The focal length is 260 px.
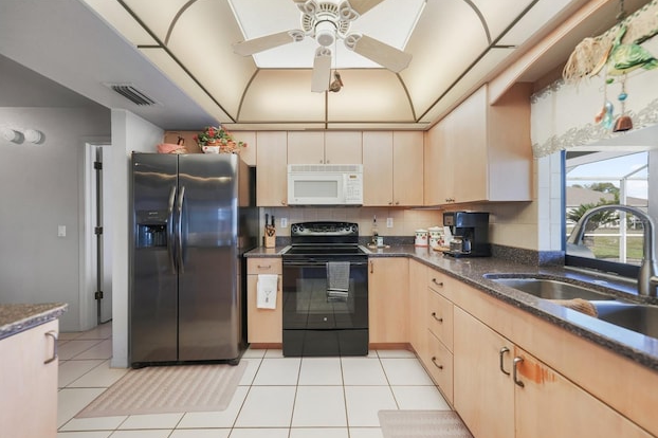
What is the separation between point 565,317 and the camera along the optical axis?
86 centimetres

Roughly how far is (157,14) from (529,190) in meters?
2.59

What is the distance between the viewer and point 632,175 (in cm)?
141

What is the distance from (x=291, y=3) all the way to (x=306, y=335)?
254 cm

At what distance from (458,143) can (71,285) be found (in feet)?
13.9

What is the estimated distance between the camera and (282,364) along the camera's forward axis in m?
2.23

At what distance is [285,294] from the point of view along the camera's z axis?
93.5 inches

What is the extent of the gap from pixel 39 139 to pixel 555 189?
4.91 meters

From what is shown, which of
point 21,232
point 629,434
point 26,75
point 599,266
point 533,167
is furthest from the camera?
point 21,232

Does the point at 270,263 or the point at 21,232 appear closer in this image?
the point at 270,263

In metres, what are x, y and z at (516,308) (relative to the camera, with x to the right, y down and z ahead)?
(0.77, 0.37, 1.08)

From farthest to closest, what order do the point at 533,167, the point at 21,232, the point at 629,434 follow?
the point at 21,232
the point at 533,167
the point at 629,434

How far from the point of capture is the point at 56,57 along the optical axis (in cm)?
153

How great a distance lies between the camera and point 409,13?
5.84 feet

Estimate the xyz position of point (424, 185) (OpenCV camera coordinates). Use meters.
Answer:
(1.04, -0.36, 2.87)

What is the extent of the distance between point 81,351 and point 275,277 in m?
1.99

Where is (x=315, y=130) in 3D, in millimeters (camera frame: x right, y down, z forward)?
(-146, -948, 2820)

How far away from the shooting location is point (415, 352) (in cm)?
237

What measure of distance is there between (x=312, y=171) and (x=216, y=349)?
6.02 feet

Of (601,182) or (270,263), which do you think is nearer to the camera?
(601,182)

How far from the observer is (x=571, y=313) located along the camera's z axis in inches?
35.7

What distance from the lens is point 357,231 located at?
3.02 metres

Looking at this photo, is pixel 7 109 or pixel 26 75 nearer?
pixel 26 75
